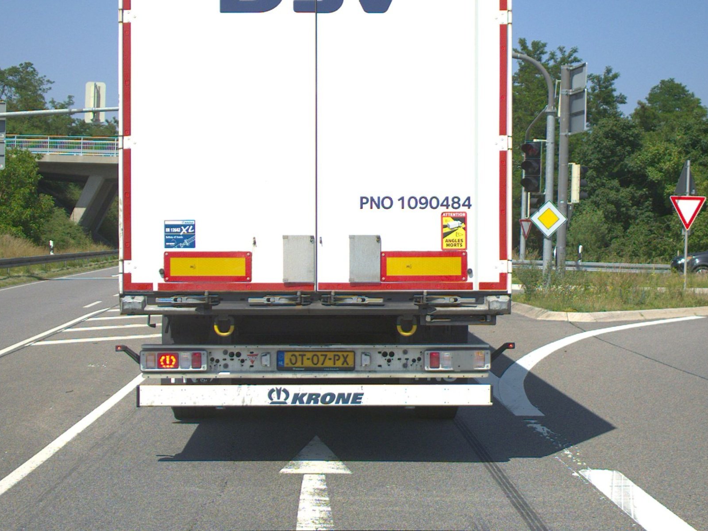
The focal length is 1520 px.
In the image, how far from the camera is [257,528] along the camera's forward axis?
792 centimetres

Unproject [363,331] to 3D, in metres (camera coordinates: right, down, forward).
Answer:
(0.07, 0.51, 11.81)

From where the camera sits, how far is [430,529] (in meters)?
7.99

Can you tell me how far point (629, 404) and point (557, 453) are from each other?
135 inches

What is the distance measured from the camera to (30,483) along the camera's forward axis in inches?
368

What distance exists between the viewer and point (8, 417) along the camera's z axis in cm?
1272

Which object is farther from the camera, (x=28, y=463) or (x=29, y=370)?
(x=29, y=370)

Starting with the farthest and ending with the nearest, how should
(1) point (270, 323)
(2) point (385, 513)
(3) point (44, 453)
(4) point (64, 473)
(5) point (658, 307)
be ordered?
(5) point (658, 307) > (1) point (270, 323) > (3) point (44, 453) > (4) point (64, 473) > (2) point (385, 513)

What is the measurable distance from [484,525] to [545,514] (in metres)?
0.52

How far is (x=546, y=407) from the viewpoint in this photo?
45.5 feet

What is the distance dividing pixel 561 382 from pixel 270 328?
17.1 ft

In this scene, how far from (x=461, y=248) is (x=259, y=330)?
2.22 meters

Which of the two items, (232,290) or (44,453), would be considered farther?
(44,453)

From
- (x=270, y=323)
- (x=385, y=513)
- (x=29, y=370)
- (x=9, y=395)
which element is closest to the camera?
(x=385, y=513)

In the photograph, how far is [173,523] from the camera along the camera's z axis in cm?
818

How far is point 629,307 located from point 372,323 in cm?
1738

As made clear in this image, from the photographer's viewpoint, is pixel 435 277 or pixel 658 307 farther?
pixel 658 307

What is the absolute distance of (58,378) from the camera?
1616 centimetres

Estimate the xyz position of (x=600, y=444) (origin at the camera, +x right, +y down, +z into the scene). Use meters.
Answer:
(1.85, 1.33, 11.38)

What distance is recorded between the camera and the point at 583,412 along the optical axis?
44.3ft

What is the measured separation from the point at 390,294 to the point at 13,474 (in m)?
2.70

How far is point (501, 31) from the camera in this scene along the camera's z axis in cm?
982

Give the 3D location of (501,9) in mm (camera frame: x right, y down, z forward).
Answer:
(954, -1638, 9792)
